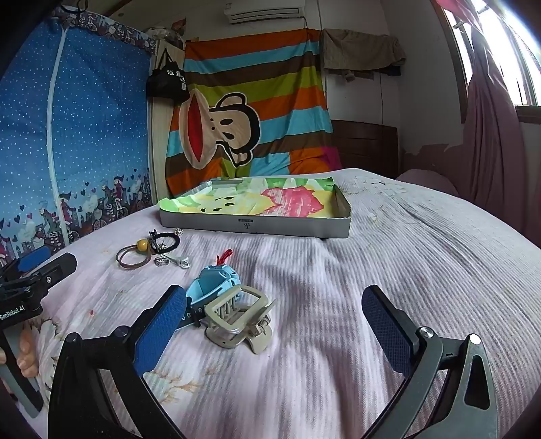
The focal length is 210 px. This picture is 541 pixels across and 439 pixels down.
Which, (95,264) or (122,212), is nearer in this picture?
(95,264)

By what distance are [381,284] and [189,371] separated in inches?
7.79

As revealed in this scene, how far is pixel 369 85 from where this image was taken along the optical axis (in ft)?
4.520

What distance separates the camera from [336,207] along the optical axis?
0.423 meters

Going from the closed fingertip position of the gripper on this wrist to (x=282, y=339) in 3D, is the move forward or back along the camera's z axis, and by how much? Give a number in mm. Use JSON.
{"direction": "forward", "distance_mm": 32}

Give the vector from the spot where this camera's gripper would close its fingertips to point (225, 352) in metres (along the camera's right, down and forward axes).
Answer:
(-0.038, 0.063, 0.012)

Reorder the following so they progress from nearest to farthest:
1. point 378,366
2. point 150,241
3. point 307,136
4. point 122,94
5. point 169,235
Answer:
point 378,366 → point 150,241 → point 169,235 → point 122,94 → point 307,136

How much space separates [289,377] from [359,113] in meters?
1.903

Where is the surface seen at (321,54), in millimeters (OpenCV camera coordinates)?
(442, -1533, 1317)

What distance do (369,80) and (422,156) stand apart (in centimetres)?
84.6

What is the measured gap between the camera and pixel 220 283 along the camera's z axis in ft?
0.652

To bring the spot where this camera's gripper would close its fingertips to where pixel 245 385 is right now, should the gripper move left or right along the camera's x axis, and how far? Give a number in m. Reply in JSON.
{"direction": "left", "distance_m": 0.020}

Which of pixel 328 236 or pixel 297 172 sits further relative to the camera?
pixel 297 172

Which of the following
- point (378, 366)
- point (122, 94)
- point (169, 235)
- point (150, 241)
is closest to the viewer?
point (378, 366)

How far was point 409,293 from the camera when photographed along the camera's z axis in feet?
0.546

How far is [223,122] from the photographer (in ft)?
4.783

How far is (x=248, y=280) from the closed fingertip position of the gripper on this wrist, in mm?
107

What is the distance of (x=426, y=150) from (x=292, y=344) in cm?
159.3

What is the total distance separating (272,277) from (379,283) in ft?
0.389

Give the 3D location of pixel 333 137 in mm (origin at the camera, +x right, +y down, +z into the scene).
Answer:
(518, -750, 1564)

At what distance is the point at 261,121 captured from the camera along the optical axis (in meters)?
1.493

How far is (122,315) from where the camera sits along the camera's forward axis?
0.485ft

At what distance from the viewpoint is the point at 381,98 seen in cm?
138.9

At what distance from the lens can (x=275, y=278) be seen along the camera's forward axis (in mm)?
227

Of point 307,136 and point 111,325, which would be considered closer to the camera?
point 111,325

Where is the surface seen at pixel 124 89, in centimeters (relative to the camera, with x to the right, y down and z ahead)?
(-83.2, -78.5, 75.0)

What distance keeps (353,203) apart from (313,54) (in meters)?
1.769
